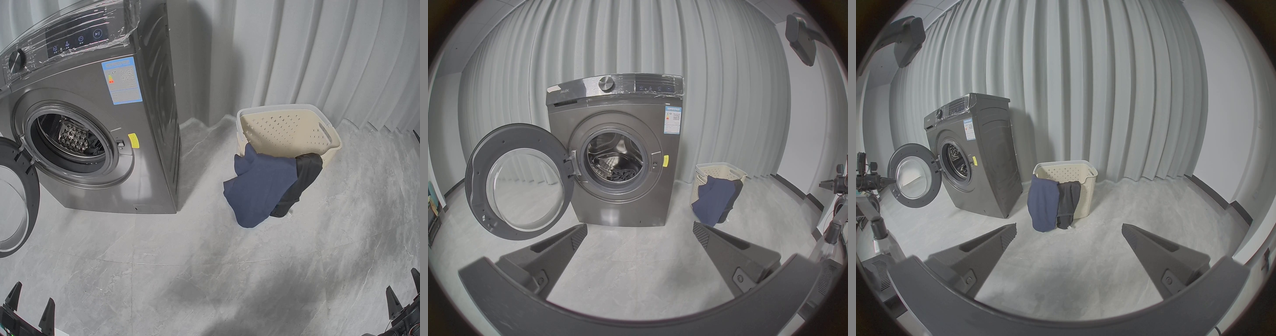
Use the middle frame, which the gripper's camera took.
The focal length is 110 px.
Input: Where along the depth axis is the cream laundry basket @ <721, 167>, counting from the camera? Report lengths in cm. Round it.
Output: 85 cm
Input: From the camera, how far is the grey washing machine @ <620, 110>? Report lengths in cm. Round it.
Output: 41 cm
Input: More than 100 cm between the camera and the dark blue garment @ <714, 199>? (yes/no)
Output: No
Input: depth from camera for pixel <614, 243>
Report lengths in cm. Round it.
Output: 60 cm
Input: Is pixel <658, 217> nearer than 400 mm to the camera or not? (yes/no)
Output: No
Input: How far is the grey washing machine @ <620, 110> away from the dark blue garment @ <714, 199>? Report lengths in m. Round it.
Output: 0.68 m
